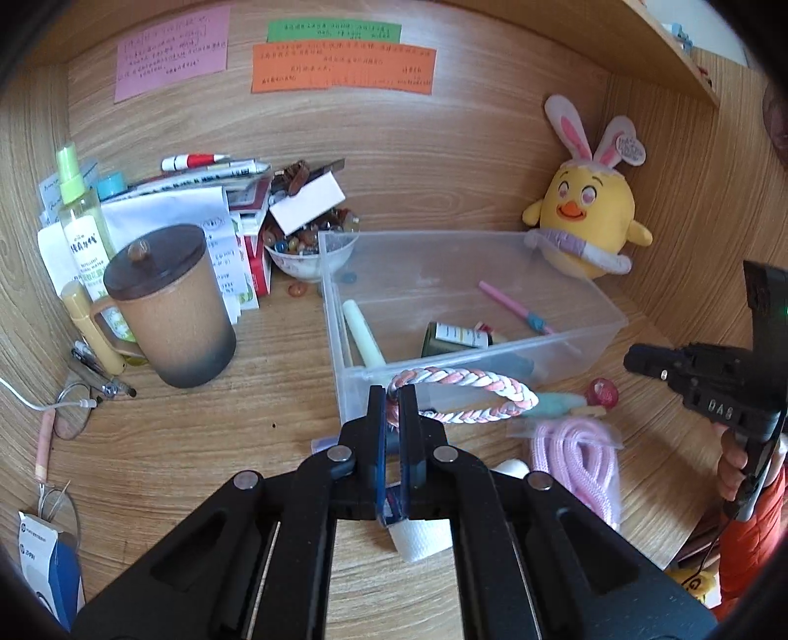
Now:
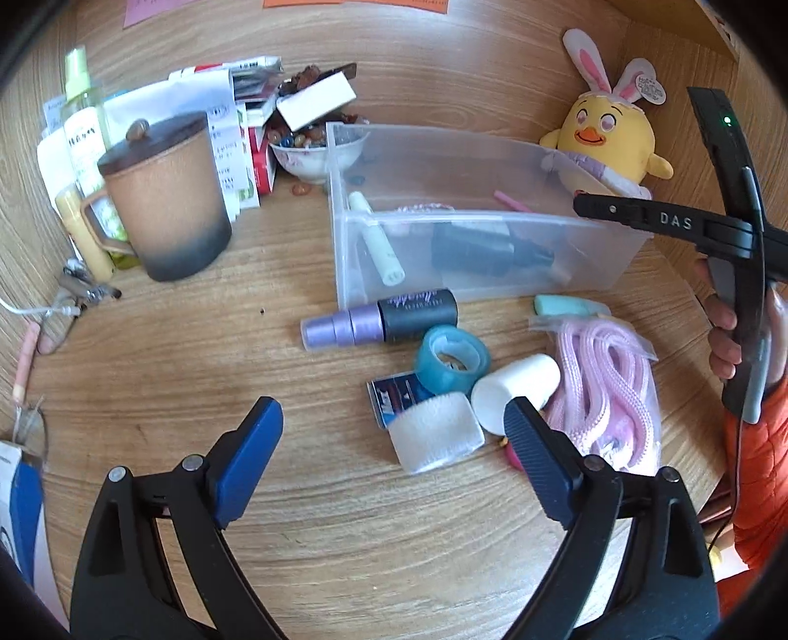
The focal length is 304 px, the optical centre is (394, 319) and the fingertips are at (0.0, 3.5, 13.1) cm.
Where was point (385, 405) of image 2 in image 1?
[385, 509]
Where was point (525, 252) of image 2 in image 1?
[505, 364]
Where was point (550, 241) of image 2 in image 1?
[530, 353]
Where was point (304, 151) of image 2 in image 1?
[298, 258]
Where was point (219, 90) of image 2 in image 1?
[213, 206]
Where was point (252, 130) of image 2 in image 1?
[248, 238]
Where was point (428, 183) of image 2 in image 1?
[417, 279]
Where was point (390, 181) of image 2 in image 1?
[380, 278]
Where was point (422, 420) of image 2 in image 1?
[415, 529]
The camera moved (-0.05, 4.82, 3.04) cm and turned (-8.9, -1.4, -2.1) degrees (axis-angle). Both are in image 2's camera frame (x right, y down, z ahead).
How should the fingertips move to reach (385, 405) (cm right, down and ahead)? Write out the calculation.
Match in image 1: (385, 509)
Lens distortion: too large to triangulate
Depth ≈ 14.7 cm
Right of the camera = (x - centre x) * depth / focal length = (385 - 394) * 14.7 / 304 = -0.4 cm
Down from the camera = (y - centre y) * depth / focal length = (405 - 319) * 14.7 / 304 = 4.2 cm
Offset = (right, down, depth) - fingertips = (-0.4, 4.2, 14.7) - (0.0, 3.5, 13.1) = (-0.4, 0.7, 1.6) cm
Between the fingers? maybe
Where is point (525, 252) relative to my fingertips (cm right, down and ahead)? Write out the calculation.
Match in image 1: (505, 364)
Lens distortion: too large to triangulate
Depth ≈ 17.2 cm
Right of the camera ≈ 8.1 cm
Down from the camera ≈ -4.1 cm
Offset = (right, down, depth) - fingertips = (8.1, -4.1, 17.2) - (0.0, 3.5, 13.1) = (8.1, -7.6, 4.1) cm
Between the fingers? no
